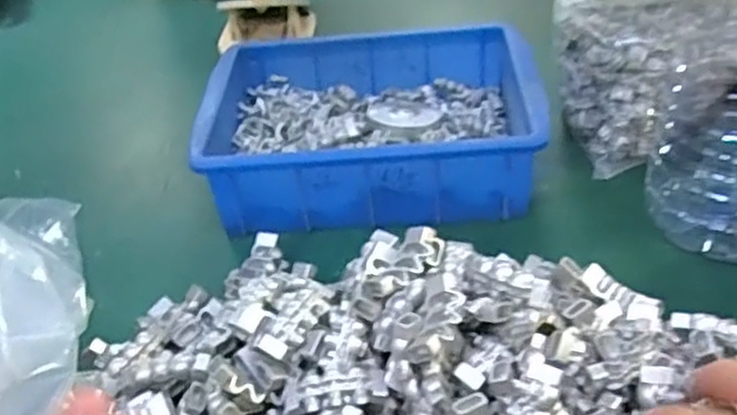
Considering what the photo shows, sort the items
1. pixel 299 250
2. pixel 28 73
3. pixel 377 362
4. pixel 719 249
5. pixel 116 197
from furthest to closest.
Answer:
pixel 28 73 > pixel 116 197 > pixel 299 250 > pixel 719 249 > pixel 377 362

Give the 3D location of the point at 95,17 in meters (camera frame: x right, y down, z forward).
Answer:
(-0.337, -0.234, 0.891)

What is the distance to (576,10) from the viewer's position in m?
0.556

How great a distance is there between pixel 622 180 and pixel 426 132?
0.149 metres

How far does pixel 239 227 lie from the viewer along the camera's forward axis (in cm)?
52.3

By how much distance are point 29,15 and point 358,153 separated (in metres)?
0.616

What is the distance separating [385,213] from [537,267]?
125 millimetres

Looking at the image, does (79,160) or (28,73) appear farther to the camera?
(28,73)

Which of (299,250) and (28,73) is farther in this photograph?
(28,73)

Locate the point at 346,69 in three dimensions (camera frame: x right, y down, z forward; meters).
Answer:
(-0.019, -0.119, 0.622)

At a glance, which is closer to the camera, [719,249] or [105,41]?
[719,249]

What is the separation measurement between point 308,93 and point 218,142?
9.9 cm

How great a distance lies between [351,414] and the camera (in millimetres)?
343

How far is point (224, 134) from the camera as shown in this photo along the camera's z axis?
0.563 m

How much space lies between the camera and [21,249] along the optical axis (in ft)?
1.169

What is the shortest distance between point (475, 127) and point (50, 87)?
479mm

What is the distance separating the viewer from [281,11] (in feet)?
2.520

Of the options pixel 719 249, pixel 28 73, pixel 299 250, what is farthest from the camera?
pixel 28 73

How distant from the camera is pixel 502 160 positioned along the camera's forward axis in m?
0.476

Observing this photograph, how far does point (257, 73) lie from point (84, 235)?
0.644ft

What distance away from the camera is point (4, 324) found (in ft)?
1.032

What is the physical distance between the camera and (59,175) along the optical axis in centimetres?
63.5

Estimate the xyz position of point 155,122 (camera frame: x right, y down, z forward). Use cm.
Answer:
(-21.7, -8.7, 73.6)
